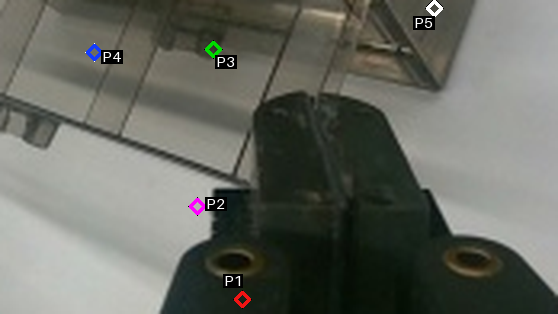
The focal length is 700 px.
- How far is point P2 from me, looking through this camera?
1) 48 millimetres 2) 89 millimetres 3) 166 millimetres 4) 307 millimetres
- 4
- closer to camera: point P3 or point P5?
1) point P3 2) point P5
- 2
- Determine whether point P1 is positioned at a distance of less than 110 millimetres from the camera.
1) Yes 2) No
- 1
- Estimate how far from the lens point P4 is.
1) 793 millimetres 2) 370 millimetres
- 2
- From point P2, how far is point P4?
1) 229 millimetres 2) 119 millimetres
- 2
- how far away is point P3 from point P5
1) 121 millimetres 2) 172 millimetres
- 1
